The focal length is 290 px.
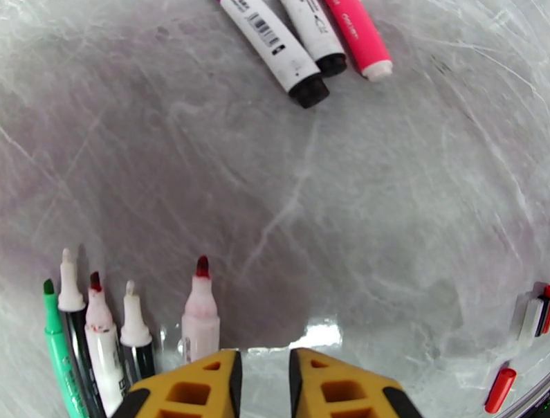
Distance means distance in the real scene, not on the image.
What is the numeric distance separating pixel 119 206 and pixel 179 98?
5.2cm

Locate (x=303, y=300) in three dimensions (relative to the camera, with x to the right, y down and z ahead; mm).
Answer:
(12, 39, 120)

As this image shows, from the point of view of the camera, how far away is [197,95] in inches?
4.38

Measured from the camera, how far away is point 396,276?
12.4 centimetres

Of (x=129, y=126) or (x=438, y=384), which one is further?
(x=438, y=384)

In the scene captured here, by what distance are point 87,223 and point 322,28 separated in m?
0.13

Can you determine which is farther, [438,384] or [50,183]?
[438,384]

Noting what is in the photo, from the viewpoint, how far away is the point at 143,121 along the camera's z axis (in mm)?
109

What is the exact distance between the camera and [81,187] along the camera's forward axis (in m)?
0.11

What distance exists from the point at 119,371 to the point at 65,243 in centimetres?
6.4

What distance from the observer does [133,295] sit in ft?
0.35

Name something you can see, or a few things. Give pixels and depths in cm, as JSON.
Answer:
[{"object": "bench", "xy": [358, 206], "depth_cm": 12.0}]

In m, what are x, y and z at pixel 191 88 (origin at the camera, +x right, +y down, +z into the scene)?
(-0.035, -0.051, 0.111)

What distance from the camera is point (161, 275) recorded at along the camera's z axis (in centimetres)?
11.3

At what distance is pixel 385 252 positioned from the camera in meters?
0.12

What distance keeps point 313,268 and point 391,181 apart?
0.169 feet

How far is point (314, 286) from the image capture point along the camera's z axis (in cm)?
12.0
